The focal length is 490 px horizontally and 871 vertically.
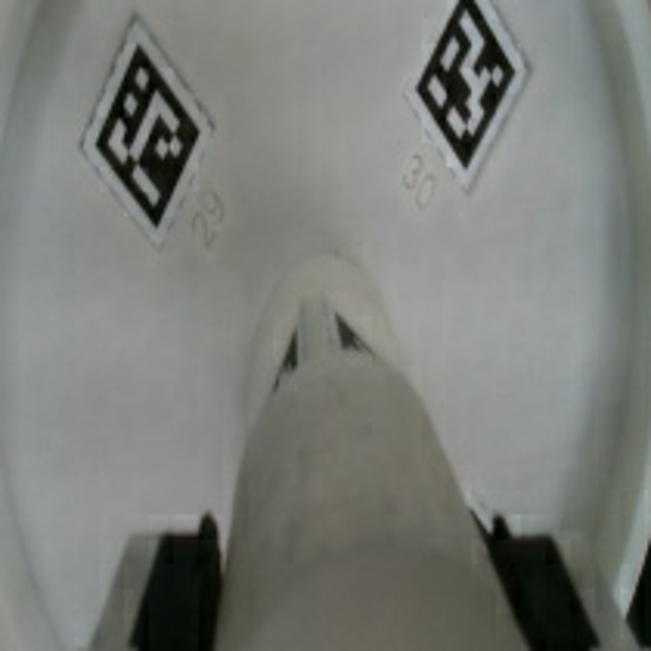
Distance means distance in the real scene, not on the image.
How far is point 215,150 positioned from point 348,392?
7.5 cm

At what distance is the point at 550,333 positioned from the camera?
5.99 inches

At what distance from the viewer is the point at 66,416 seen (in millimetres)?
145

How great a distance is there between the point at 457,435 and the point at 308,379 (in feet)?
0.277

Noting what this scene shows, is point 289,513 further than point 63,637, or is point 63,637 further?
point 63,637

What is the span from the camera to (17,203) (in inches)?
5.28

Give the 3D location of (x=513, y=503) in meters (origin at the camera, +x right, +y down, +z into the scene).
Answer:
(0.061, 0.033, 0.160)

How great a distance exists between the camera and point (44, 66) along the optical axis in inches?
5.08

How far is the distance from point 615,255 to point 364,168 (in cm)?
7.9

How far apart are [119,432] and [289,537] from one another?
10.4 centimetres

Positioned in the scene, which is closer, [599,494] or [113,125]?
[113,125]

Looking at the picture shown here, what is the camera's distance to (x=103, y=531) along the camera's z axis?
151 millimetres

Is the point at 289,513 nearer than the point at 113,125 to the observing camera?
Yes

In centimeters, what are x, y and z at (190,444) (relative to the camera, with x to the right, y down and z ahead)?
(-4.1, 2.0, 14.9)

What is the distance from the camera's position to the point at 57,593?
5.98 inches

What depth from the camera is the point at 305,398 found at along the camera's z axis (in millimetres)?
82

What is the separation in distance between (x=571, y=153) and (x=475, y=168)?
0.029 meters

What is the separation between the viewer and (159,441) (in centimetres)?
14.8

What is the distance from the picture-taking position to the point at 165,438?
14.8cm

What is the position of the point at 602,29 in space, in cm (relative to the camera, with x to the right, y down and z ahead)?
(7.7, -4.6, 13.6)

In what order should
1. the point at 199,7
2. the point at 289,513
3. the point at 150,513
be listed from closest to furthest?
the point at 289,513 → the point at 199,7 → the point at 150,513

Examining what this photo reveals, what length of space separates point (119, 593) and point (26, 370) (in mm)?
75

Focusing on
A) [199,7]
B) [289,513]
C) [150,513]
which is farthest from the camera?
[150,513]
